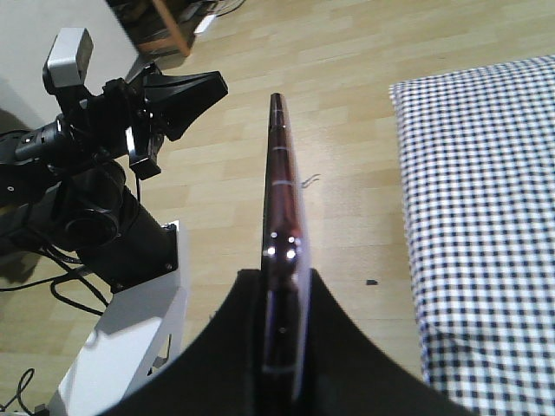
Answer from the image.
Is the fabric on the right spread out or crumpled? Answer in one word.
Spread
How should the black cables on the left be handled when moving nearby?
Keep clear of them so they don't get snagged or pulled loose.
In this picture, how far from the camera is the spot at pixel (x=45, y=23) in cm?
200.7
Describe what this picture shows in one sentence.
A dark gripper part reaches over a pale wood-like surface, with a black mechanical arm and cables on the left and a small-checked cloth on the right.
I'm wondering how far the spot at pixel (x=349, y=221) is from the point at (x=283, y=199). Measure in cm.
141.3
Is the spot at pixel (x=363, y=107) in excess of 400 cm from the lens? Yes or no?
no
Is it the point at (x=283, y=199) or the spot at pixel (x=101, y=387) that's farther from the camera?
spot at pixel (x=101, y=387)
